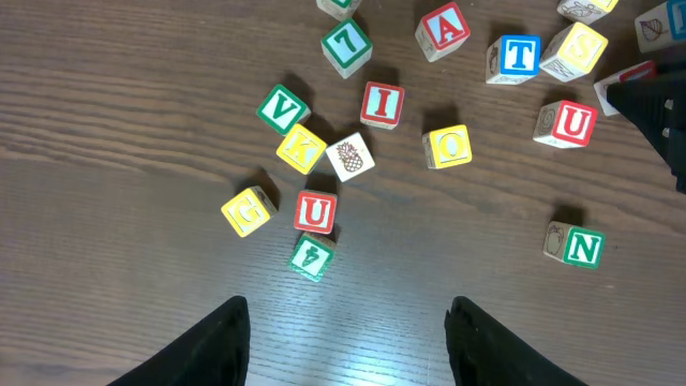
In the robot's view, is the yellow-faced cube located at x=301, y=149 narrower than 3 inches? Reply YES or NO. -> YES
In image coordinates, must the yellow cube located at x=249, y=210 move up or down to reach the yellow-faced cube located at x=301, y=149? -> Up
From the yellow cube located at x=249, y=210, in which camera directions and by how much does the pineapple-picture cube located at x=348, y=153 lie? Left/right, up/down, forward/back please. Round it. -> Right: 3 inches / up: 2 inches / back: 0 inches
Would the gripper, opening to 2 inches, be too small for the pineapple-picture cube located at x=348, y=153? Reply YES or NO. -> NO
